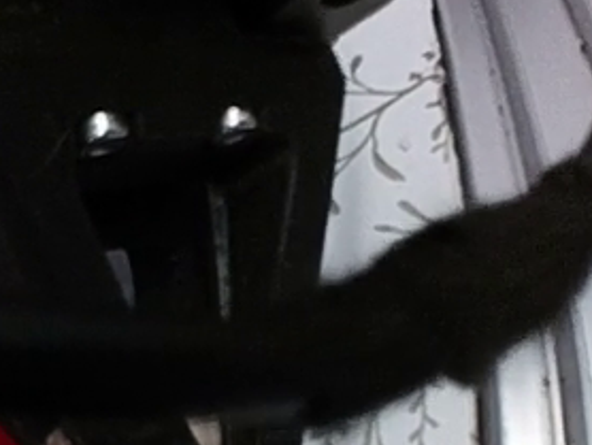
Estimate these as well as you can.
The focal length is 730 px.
How much distance separates the camera from the surface at <228, 143>? A rough figure will do. 97 millimetres
What is the direct line distance between the surface at <331, 130> and the surface at <475, 179>? A rough figure will do. 68 millimetres
Tell me the distance from the viewpoint to the surface at <507, 103>. A rough figure will do. 183 millimetres
depth of the surface at <339, 228>
A rough figure will do. 156 millimetres
What's the length of the vector from the surface at <339, 228> to the surface at <228, 143>? A rough figure will do. 63 millimetres
closer one? the surface at <331, 130> / the surface at <24, 73> the surface at <24, 73>
Camera-to-surface at <288, 43> range? A rough figure will do. 103 millimetres
The surface at <475, 179>: less than 200 millimetres from camera? yes
